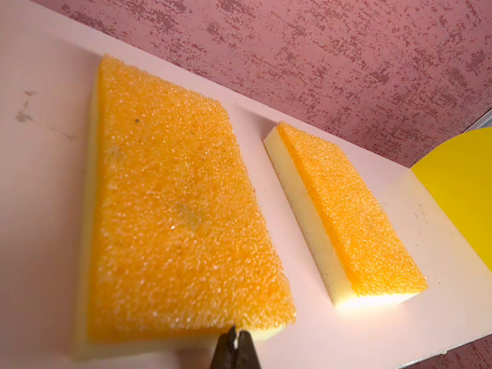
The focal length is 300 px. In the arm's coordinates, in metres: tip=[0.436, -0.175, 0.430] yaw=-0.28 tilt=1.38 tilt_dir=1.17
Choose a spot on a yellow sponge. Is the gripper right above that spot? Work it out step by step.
Yellow sponge: pixel (182, 274)
Where the gripper would land: (214, 364)
Offset right in the image ~ -0.022 m
Offset up in the image ~ 0.014 m
Image right, in the arm's axes = (cos(yaw), sin(yaw)) = (cos(-0.28), sin(-0.28)) = (0.961, -0.276)
Image up, in the arm's axes = (-sin(yaw), cos(yaw)) = (0.276, 0.961)
Move = offset right * image right + offset up * image up = -0.022 * (0.961, -0.276) + 0.014 * (0.276, 0.961) = (-0.017, 0.020) m
Target = tip + move = (0.436, -0.175) + (-0.017, 0.020) = (0.419, -0.155) m
Distance to move = sqrt((-0.017)**2 + 0.020**2) = 0.026 m
Lined up (within 0.02 m)? 0.026 >= 0.02, so no
